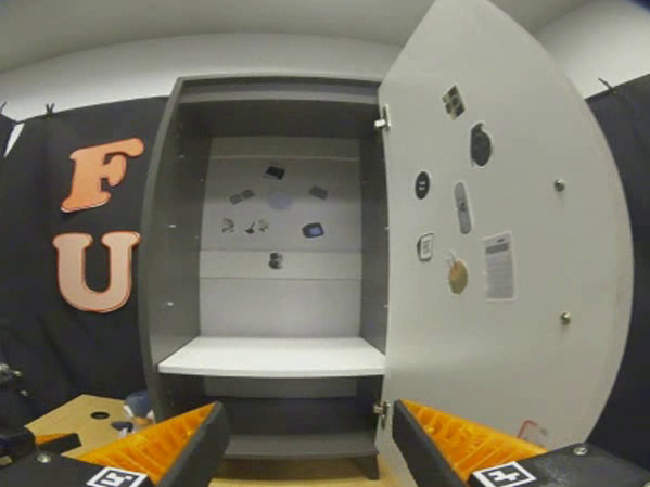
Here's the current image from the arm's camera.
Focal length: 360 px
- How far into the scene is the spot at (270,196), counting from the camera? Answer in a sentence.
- The z-distance from the camera to the spot at (270,196) is 33.5 in.
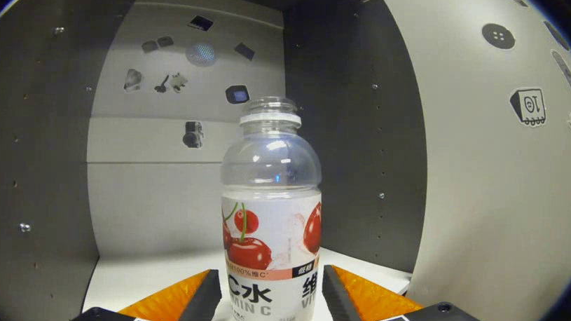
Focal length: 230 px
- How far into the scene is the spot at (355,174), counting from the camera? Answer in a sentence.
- The z-distance from the camera to the spot at (355,174) is 12.2 in.
